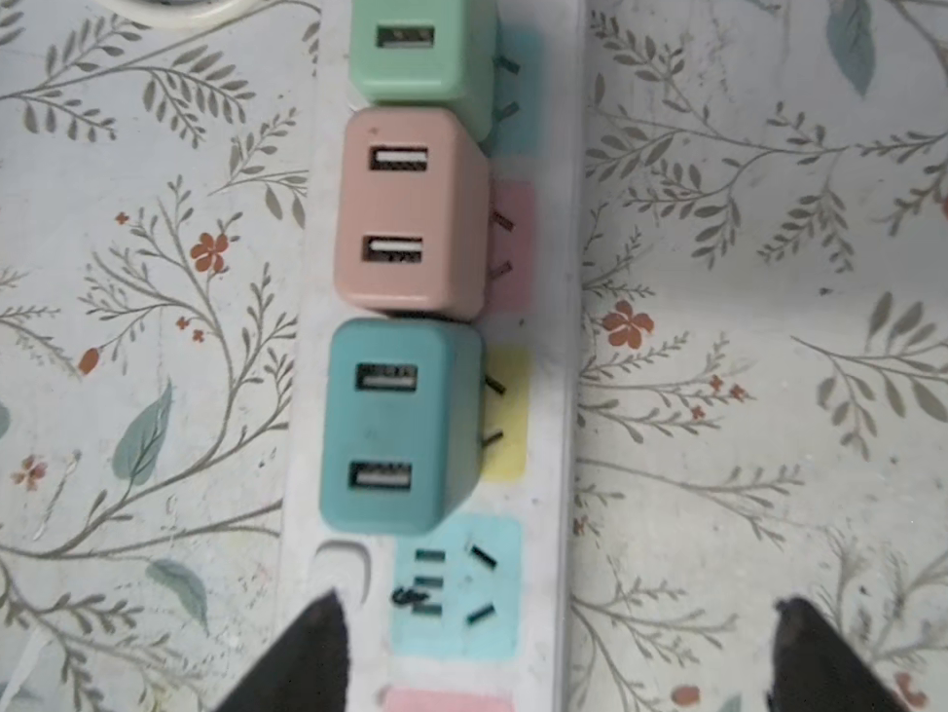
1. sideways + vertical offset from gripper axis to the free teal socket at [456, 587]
2.6 centimeters to the left / 6.1 centimeters down
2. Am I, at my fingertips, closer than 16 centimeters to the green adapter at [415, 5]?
Yes
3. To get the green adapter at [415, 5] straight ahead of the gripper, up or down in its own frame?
Up
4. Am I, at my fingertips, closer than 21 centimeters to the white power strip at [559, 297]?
Yes
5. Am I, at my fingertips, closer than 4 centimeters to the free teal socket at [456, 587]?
No
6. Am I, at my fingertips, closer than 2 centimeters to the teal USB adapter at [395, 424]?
No
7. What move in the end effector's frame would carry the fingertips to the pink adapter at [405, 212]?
3.1 centimeters to the left / 3.5 centimeters up / 6.4 centimeters forward
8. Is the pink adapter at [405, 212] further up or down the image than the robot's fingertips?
Up
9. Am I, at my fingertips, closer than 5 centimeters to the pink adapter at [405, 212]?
No
